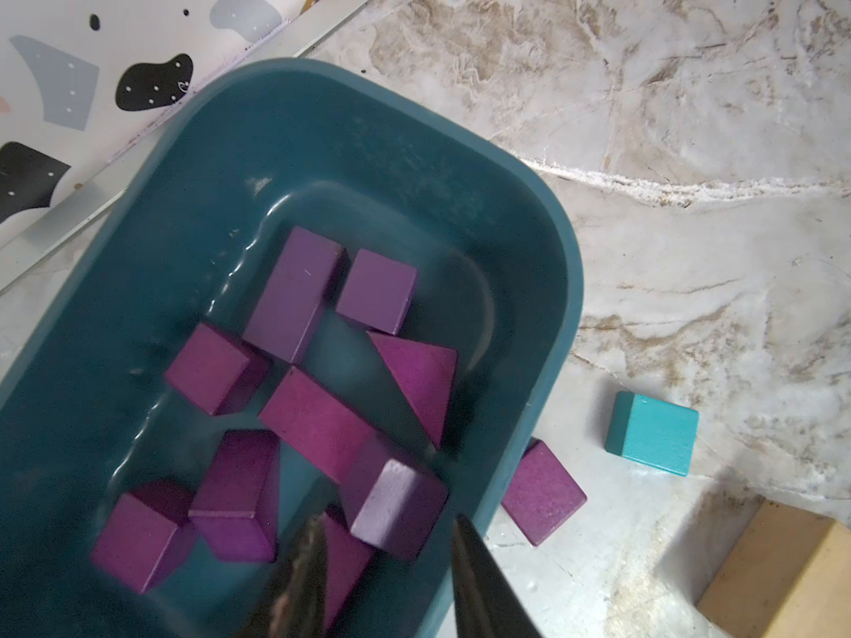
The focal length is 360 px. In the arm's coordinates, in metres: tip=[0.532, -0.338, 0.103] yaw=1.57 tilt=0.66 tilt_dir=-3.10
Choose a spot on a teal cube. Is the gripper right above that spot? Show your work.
Teal cube: at (650, 435)
Going straight down, the gripper lands at: (395, 494)
Gap right in the picture ≈ 0.114 m
Gap up in the picture ≈ 0.017 m
Picture right, in the arm's axes = (cos(yaw), sin(yaw)) = (cos(1.57), sin(1.57)) = (0.001, 1.000)
Picture up, in the arm's axes = (-sin(yaw), cos(yaw)) = (-1.000, 0.001)
Move = gap right × picture right + gap up × picture up = 0.114 × (0.001, 1.000) + 0.017 × (-1.000, 0.001) = (-0.017, 0.114) m
Target = tip + move = (0.532, -0.338) + (-0.017, 0.114) = (0.515, -0.224) m
Length of the move = √((-0.017)² + 0.114²) = 0.115 m
Lined up (within 0.02 m)? 0.115 ≥ 0.02, so no
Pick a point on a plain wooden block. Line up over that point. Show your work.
Plain wooden block: at (803, 581)
Going straight down, the gripper lands at: (395, 494)
Gap right in the picture ≈ 0.155 m
Gap up in the picture ≈ -0.032 m
Picture right, in the arm's axes = (cos(yaw), sin(yaw)) = (cos(1.57), sin(1.57)) = (0.001, 1.000)
Picture up, in the arm's axes = (-sin(yaw), cos(yaw)) = (-1.000, 0.001)
Move = gap right × picture right + gap up × picture up = 0.155 × (0.001, 1.000) + (-0.032) × (-1.000, 0.001) = (0.032, 0.155) m
Target = tip + move = (0.532, -0.338) + (0.032, 0.155) = (0.564, -0.183) m
Length of the move = √(0.032² + 0.155²) = 0.158 m
Lined up already (within 0.02 m)? 0.158 ≥ 0.02, so no
